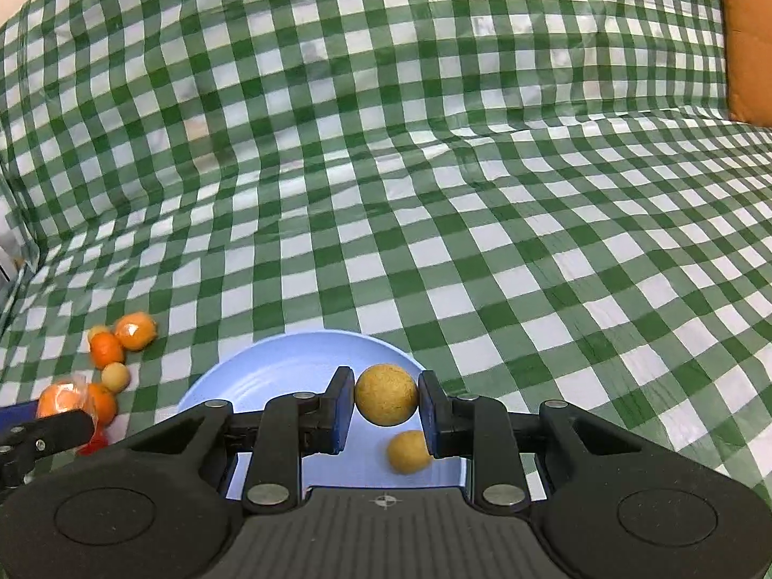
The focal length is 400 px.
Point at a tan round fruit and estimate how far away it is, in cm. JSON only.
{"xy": [385, 390], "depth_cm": 12.7}
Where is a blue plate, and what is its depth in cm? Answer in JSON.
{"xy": [284, 364], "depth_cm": 28.6}
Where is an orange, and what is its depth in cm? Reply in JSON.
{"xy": [106, 349], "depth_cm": 29.9}
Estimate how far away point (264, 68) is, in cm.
46.5
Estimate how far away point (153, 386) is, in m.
0.30
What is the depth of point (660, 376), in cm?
24.1
